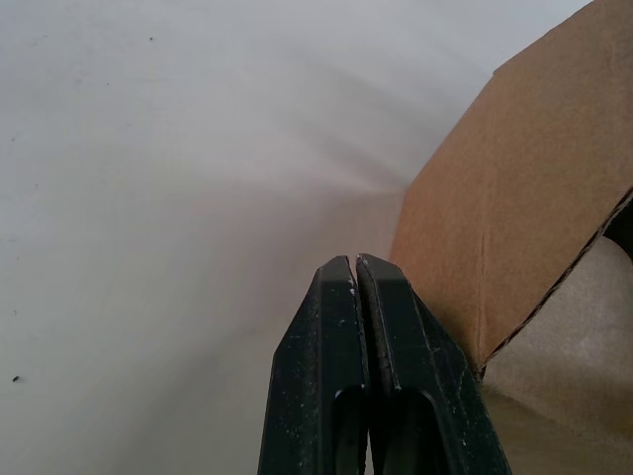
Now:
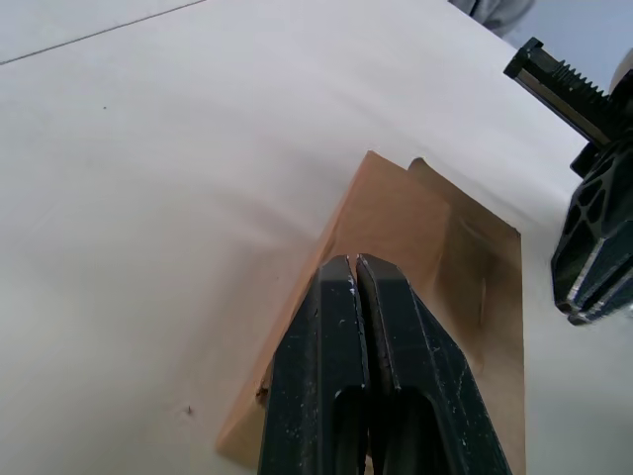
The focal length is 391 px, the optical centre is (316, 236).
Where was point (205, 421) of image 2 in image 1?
hidden
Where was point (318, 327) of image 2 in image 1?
on the gripper
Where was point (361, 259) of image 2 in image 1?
on the gripper
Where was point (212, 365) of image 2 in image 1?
hidden
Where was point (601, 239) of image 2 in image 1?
out of view
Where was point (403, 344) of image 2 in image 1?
on the gripper
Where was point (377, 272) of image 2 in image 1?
on the gripper
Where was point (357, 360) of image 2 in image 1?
on the gripper
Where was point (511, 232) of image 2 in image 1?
out of view
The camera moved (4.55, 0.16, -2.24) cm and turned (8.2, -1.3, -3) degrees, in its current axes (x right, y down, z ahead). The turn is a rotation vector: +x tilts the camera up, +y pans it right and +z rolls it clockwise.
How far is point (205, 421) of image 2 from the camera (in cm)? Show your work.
Match in image 1: hidden, so can't triangulate
Depth by eye: about 11.7 cm
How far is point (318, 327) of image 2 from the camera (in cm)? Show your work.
Match in image 1: it moves with the camera, so can't triangulate
Depth by eye: about 6.5 cm
